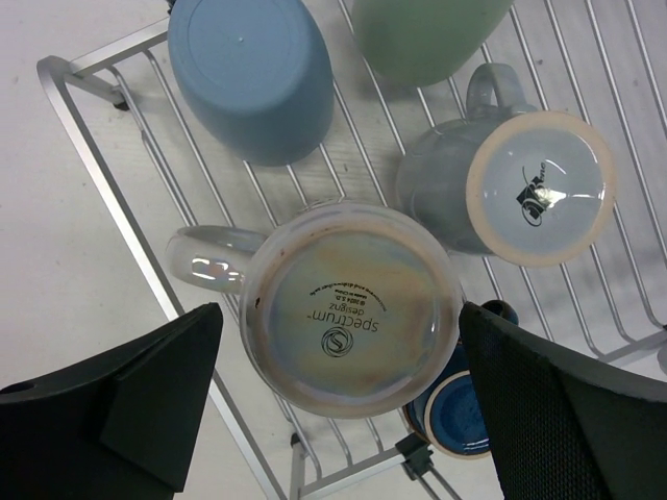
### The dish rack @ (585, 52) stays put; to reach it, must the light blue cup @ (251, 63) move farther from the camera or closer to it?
farther

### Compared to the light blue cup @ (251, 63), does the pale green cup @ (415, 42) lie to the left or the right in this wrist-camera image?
right

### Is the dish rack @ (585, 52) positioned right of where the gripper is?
yes

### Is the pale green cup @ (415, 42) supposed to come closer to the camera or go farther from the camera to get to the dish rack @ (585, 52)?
farther

